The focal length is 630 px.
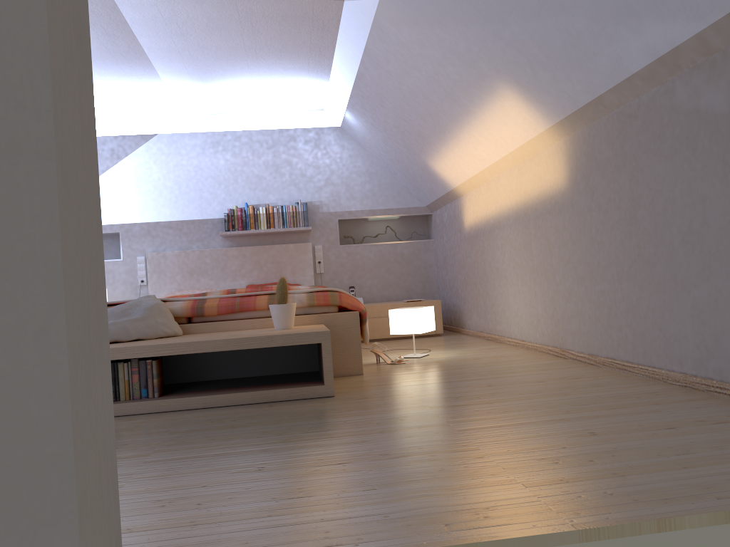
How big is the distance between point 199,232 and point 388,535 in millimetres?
5564

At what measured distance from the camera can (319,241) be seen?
6.60 metres

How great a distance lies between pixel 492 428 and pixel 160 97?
490 cm

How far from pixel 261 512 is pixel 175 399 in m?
1.52

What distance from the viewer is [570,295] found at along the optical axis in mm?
3564

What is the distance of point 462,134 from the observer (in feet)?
14.7

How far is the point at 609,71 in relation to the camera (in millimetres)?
2771

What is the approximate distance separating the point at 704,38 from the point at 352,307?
2.17 meters

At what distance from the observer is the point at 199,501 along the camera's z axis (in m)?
1.55

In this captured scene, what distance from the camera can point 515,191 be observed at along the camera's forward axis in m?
4.29

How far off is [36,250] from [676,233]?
240cm

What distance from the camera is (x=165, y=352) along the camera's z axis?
2.83 metres

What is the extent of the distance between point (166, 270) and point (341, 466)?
4.96 meters

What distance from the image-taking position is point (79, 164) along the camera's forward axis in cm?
104

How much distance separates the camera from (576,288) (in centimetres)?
349

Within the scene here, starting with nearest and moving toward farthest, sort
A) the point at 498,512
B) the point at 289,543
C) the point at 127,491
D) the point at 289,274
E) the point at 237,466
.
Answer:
the point at 289,543 → the point at 498,512 → the point at 127,491 → the point at 237,466 → the point at 289,274

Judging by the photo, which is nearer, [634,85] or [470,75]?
[634,85]

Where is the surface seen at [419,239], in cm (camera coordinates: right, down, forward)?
(61, -38, 703)

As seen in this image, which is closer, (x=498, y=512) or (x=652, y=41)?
(x=498, y=512)

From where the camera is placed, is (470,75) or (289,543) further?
(470,75)

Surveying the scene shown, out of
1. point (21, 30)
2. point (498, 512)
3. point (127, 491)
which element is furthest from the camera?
point (127, 491)

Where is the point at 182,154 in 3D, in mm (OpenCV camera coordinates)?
(-1862, -1221, 6463)

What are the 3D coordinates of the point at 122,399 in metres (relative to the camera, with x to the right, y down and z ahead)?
(-1.10, 0.57, 2.88)
